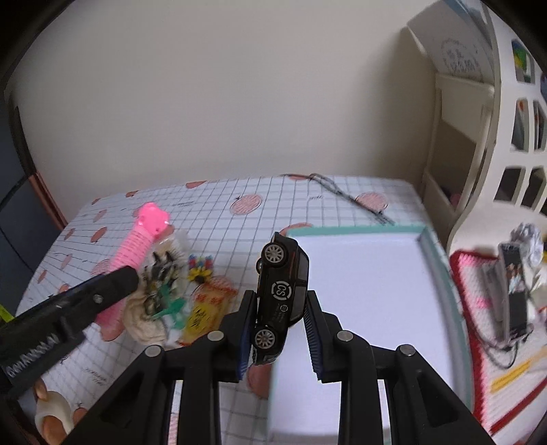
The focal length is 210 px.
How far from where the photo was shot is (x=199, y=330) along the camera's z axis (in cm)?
22.5

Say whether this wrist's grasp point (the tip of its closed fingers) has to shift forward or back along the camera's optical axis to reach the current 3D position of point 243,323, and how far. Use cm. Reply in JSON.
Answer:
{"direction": "back", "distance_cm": 4.2}

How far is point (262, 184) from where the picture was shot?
481 mm

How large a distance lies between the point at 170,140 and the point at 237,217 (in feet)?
1.247

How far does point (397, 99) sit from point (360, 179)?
9.21 inches

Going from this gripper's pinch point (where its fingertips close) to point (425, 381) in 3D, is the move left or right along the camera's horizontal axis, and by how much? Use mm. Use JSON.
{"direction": "right", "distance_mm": 52}

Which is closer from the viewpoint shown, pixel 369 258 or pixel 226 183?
pixel 369 258

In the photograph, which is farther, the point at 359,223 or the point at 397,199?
the point at 397,199

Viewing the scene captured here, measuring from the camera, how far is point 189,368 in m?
0.058

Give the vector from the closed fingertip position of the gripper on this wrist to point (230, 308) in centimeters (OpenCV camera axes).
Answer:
(-6.4, 5.4, 13.8)

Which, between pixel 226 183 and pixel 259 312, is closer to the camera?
pixel 259 312

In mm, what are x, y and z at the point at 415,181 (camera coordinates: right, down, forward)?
(398, -173, 492)

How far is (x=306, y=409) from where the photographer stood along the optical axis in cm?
16.8

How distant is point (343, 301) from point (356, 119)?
421 millimetres

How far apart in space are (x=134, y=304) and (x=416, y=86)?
696mm

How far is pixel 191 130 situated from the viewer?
0.503m

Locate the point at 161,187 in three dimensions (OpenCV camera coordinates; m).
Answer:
(-0.358, -0.166, 0.566)

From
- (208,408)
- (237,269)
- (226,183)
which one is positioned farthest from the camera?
(226,183)

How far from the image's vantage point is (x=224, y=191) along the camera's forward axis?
48.4cm

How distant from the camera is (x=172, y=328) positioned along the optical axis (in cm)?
25.5

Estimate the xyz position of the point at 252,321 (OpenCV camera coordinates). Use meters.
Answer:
(-0.012, 0.041, 0.101)

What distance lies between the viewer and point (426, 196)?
18.50 inches

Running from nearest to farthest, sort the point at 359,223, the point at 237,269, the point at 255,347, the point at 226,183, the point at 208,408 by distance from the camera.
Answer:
the point at 208,408, the point at 255,347, the point at 237,269, the point at 359,223, the point at 226,183

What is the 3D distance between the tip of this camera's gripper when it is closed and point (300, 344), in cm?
12.9

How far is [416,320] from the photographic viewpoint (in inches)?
8.38

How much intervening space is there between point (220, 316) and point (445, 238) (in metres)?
0.474

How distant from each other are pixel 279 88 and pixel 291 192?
0.258 metres
